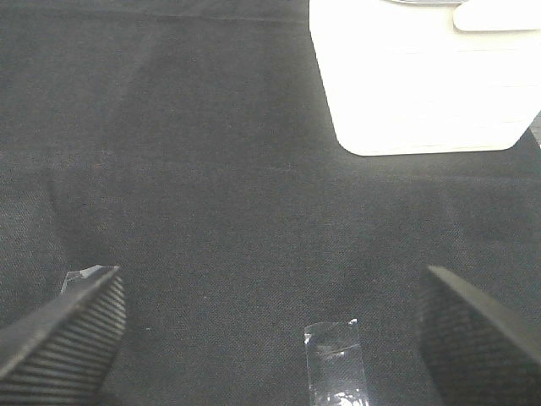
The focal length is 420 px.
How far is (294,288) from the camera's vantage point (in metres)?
0.369

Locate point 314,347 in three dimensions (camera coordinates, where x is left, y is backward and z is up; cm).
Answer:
(-3.5, -33.7, -12.6)

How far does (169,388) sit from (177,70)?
1.265 feet

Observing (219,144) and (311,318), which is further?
(219,144)

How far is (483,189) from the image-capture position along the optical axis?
43.4 centimetres

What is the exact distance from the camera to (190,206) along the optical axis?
1.384 feet

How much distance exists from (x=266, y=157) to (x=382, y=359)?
23.0 centimetres

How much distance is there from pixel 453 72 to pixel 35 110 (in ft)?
1.510

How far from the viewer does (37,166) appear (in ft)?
1.486

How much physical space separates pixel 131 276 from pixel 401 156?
30.1cm

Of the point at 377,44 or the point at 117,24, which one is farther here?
the point at 117,24

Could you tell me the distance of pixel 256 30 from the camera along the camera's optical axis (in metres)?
0.609

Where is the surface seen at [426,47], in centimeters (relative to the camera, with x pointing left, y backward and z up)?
(-13.3, -36.3, 12.0)

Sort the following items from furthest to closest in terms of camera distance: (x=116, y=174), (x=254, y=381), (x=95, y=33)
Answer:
(x=95, y=33) → (x=116, y=174) → (x=254, y=381)

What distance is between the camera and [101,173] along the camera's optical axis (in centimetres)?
44.7

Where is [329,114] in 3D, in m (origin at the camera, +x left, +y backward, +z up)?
(-0.070, -0.506, 0.088)

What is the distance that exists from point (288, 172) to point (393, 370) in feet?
0.694

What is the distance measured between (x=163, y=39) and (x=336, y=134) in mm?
295

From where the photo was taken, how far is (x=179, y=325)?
1.147 ft

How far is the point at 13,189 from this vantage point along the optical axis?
433 millimetres

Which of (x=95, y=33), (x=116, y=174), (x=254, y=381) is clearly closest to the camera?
(x=254, y=381)

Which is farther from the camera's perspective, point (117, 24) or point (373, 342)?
point (117, 24)

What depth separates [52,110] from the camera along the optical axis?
0.507 m
